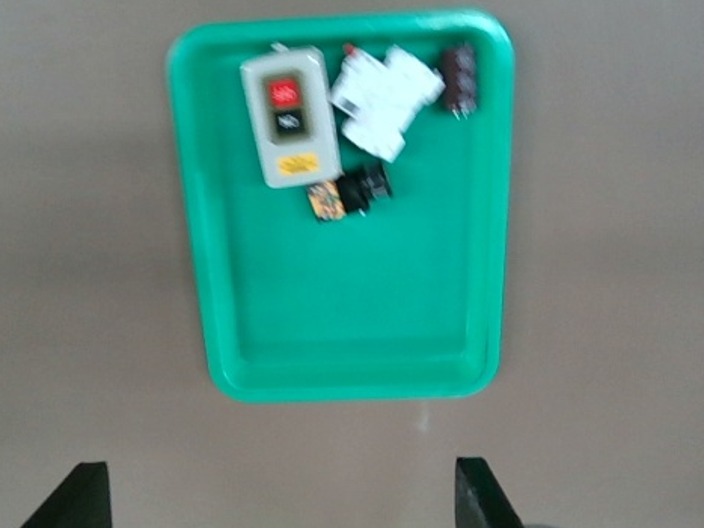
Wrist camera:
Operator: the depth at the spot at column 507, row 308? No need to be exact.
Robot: roughly 0.54 meters
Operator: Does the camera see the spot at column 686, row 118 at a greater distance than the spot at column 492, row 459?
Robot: no
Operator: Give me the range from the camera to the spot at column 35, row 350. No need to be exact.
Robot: roughly 0.56 meters
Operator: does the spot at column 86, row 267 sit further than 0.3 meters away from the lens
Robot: yes
